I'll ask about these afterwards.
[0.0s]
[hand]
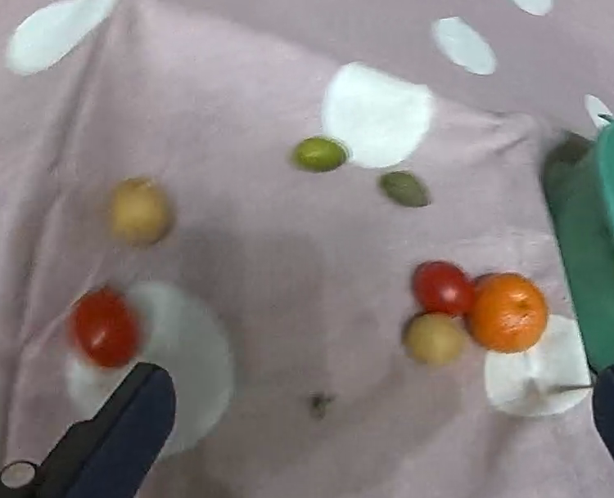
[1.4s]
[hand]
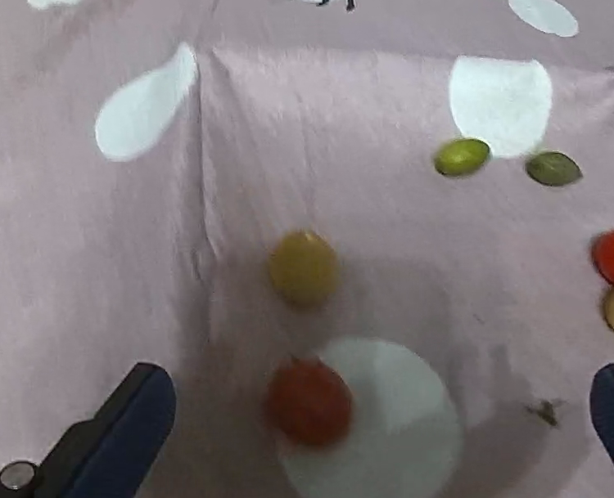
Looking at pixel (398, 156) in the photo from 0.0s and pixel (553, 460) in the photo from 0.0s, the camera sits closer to pixel (553, 460) in the photo from 0.0s.
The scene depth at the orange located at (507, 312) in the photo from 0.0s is 9.5 inches.
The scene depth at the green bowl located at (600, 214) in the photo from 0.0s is 9.8 inches.
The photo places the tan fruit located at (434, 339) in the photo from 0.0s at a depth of 9.1 inches.
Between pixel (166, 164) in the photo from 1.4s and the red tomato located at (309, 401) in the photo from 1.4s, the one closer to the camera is the red tomato located at (309, 401) in the photo from 1.4s.
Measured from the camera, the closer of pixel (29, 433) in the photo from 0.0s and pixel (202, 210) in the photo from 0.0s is pixel (29, 433) in the photo from 0.0s.
